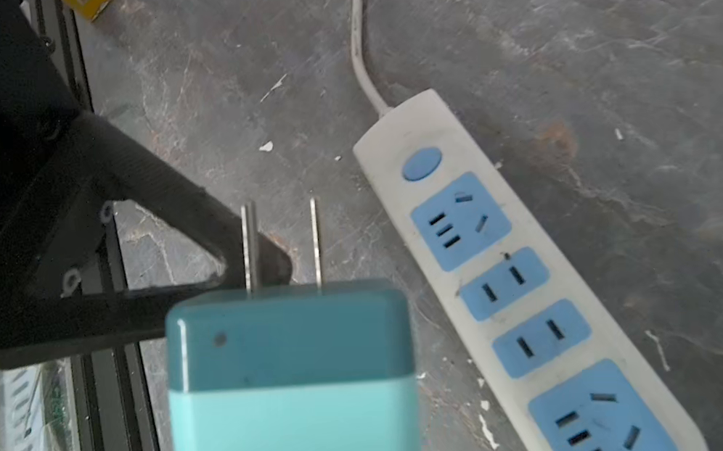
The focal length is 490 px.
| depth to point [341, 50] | 0.326m |
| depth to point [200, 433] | 0.074m |
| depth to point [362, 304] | 0.077m |
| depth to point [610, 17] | 0.263m |
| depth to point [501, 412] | 0.221m |
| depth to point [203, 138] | 0.349m |
